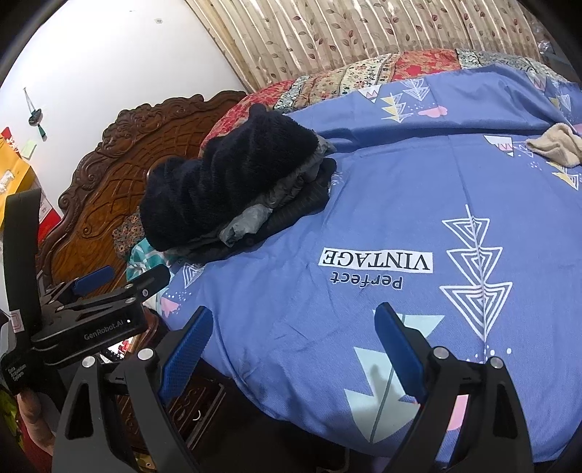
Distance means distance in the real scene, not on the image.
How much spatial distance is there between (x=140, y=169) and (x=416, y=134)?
1.056m

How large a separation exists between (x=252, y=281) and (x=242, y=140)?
0.286 metres

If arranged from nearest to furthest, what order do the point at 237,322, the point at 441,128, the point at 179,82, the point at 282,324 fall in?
the point at 282,324 → the point at 237,322 → the point at 441,128 → the point at 179,82

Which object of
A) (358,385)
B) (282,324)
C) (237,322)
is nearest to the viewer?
(358,385)

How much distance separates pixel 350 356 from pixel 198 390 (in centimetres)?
65.1

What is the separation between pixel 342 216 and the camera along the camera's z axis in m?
0.384

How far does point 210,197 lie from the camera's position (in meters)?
0.424

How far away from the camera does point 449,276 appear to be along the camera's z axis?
0.225 m

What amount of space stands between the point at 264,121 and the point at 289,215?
21.0 cm

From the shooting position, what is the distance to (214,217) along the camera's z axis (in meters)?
0.440

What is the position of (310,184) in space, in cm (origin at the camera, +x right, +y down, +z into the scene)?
(3.7, -13.0, 44.7)

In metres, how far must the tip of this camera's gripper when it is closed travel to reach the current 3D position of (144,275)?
0.108

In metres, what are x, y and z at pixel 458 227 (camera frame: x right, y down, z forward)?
(0.244, -0.029, 0.260)

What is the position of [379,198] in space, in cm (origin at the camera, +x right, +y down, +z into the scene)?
(16.1, -9.0, 38.3)

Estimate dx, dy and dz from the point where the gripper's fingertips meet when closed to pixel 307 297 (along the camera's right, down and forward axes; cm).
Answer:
(2.0, 3.2, 17.3)

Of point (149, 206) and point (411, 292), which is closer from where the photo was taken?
point (411, 292)

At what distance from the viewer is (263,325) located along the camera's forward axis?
304 millimetres

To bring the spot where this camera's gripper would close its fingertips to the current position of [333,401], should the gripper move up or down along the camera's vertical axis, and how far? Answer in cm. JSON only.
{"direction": "down", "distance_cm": 12.6}

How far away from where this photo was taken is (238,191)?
1.387ft

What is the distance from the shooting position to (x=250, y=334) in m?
0.303

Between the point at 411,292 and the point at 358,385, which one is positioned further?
the point at 411,292

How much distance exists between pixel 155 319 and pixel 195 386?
287mm

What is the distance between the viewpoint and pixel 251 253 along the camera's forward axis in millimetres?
455

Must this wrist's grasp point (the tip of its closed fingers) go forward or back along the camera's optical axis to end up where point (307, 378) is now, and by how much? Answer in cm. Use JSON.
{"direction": "forward", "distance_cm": 9.3}

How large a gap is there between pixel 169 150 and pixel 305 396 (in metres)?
1.117

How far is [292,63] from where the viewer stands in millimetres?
1042

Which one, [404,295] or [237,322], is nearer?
[404,295]
